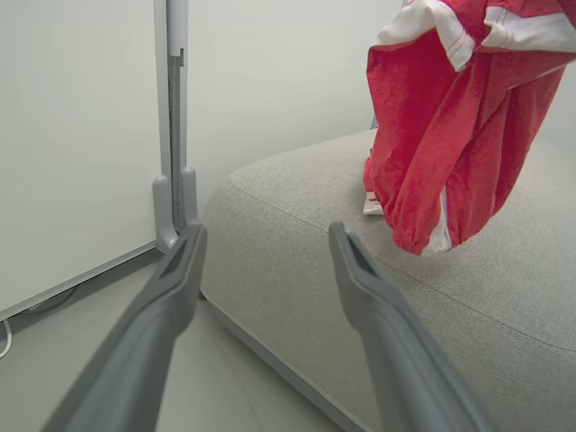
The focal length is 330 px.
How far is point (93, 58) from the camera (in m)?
0.533
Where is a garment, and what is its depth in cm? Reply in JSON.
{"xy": [474, 47], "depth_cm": 23.8}
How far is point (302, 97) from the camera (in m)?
1.028
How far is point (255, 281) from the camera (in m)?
0.479
